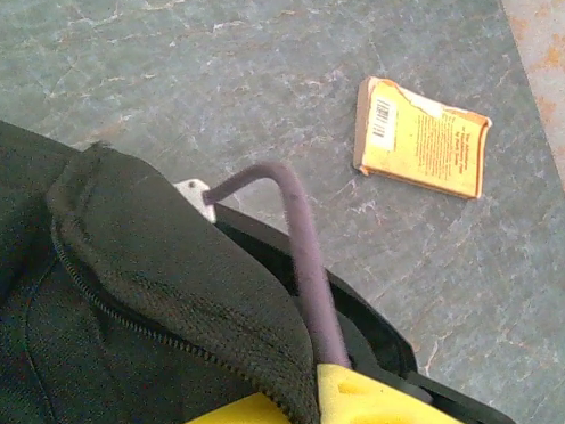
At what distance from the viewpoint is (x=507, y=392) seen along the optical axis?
0.518 meters

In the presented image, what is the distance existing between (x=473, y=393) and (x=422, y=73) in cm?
39.8

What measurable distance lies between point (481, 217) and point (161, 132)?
1.314ft

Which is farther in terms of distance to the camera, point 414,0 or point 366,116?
point 414,0

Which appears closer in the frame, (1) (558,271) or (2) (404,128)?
(2) (404,128)

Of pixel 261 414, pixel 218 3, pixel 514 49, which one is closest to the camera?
pixel 261 414

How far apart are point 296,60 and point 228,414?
473mm

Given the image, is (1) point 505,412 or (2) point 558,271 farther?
(2) point 558,271

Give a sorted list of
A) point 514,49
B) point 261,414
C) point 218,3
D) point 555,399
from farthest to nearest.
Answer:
point 514,49
point 555,399
point 218,3
point 261,414

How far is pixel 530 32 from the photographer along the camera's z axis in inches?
27.17

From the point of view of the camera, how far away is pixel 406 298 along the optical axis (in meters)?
0.490

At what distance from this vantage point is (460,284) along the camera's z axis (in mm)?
524

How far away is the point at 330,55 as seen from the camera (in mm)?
521

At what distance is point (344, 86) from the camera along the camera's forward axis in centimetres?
51.9

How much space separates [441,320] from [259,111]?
1.019 ft

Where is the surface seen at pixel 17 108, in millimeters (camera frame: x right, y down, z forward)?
(-218, -85, 382)

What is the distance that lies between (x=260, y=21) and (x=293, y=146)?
14.4cm

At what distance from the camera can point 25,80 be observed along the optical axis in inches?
15.31

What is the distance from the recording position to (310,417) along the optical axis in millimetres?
69

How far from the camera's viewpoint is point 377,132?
1.623 ft

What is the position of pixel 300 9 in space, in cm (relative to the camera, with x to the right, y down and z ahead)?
(2.1, -23.1, 51.8)

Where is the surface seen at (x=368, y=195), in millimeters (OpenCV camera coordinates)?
(97, -18, 500)

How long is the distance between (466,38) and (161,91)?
0.440 meters
